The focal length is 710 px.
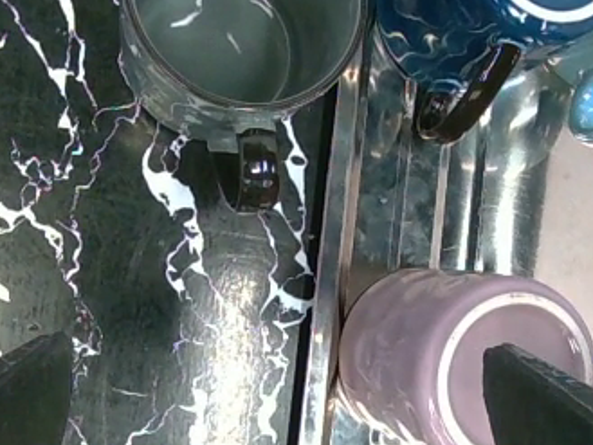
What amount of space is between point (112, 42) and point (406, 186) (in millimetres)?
158

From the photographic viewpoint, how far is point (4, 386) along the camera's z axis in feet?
0.356

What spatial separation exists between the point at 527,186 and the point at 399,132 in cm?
7.9

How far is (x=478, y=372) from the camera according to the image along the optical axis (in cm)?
27.0

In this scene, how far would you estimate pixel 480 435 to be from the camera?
0.263m

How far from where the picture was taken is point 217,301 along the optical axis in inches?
13.00

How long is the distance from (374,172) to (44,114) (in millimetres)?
158

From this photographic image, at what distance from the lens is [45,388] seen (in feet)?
0.418

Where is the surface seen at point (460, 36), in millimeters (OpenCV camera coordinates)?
(70, -79, 306)

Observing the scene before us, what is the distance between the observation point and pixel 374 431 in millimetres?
346

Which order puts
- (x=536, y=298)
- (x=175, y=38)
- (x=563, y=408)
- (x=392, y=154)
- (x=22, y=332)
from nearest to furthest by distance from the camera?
(x=563, y=408), (x=536, y=298), (x=22, y=332), (x=175, y=38), (x=392, y=154)

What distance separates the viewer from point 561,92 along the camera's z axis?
0.390 m

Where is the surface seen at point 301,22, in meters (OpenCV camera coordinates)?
(0.002, -0.087, 0.312)

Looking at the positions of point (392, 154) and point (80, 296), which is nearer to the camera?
point (80, 296)

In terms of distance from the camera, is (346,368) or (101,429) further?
(346,368)

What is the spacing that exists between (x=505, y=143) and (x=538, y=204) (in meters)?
0.038

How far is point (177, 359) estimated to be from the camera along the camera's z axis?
0.323 metres

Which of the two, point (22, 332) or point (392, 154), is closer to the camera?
point (22, 332)

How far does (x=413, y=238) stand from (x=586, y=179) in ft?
0.363

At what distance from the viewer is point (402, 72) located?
0.362m

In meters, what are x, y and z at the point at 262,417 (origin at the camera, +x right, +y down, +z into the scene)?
(-0.017, 0.094, 0.333)

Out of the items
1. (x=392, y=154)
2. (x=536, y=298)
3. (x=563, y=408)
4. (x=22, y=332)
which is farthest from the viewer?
(x=392, y=154)

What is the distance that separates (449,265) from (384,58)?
0.111m
